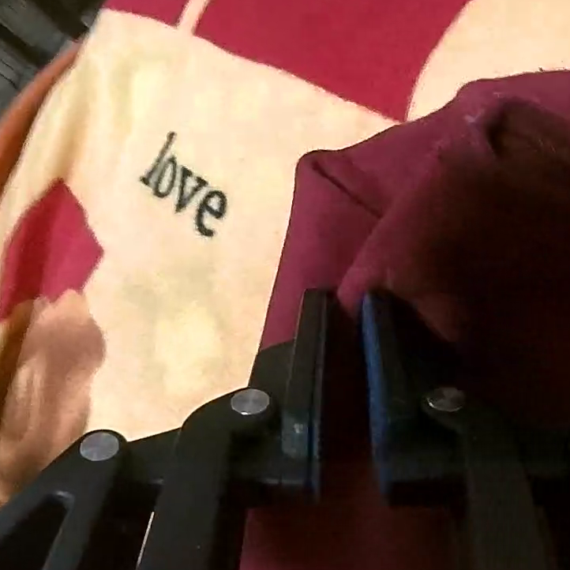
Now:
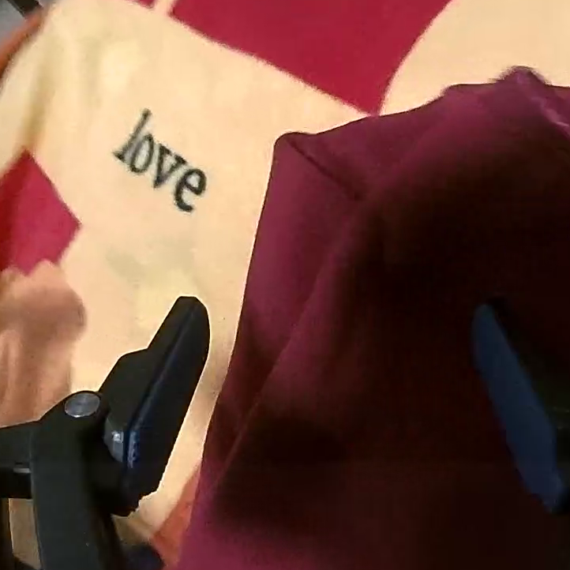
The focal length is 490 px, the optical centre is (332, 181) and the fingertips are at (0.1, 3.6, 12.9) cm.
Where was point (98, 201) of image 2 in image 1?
[122, 228]
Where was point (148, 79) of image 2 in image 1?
[172, 100]
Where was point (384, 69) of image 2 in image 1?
[411, 68]
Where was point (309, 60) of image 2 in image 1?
[332, 66]
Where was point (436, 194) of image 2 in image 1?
[446, 208]
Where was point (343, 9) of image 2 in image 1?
[368, 9]
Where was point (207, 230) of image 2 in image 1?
[226, 255]
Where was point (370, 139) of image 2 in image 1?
[389, 151]
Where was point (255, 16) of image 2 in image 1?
[278, 26]
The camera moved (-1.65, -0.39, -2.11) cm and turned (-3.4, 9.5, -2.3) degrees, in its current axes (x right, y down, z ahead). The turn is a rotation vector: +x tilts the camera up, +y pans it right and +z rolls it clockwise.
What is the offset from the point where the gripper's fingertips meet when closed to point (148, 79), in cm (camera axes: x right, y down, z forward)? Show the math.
Same point in image 1: (172, 100)
Lens distortion: too large to triangulate
Depth ≈ 20.9 cm
Right of the camera ≈ -8.4 cm
Down from the camera ≈ -4.7 cm
From the fingertips = (right, down, depth) - fingertips = (-8.4, -4.7, 20.9) - (0.1, 3.6, 12.9) = (-8.5, -8.3, 8.0) cm
Would closing now pinch that exact spot? no
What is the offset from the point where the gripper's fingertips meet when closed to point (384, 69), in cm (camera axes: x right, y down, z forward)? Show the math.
Same point in image 1: (411, 68)
Lens distortion: small
Without the rotation = (411, 68) rotated by (3.4, -9.5, 2.3) degrees = (335, 40)
Disparity in x = 335 - 384 = -49 px
Pixels from centre = 335 - 332 = 3 px
Depth = (focal length * move right - pixels from centre * move ahead) / disparity = (490 * (-1.65) - 3 * (-2.11)) / (-49) = (-808.5 - (-6.33)) / (-49) = -802.17 / (-49) = 16.4 cm
Right of the camera = (x - centre x) * depth / focal length = (384 - 332) * 16.4 / 490 = 1.7 cm
Down from the camera = (y - centre y) * depth / focal length = (69 - 181) * 16.4 / 490 = -3.7 cm
From the fingertips = (right, down, depth) - fingertips = (1.7, -3.7, 16.4) - (0.1, 3.6, 12.9) = (1.6, -7.3, 3.5) cm
Would closing now pinch that exact spot? no
